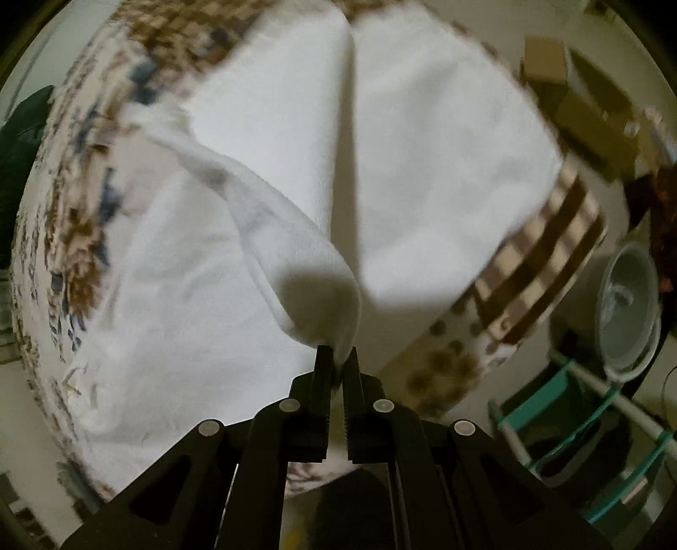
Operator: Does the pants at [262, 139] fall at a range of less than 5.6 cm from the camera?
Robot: No
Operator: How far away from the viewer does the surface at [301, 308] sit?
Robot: Approx. 12.5 cm
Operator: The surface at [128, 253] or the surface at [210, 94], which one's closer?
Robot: The surface at [210, 94]
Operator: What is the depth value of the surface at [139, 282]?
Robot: Approx. 16.8 cm
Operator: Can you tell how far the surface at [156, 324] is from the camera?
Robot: Approx. 17.5 cm
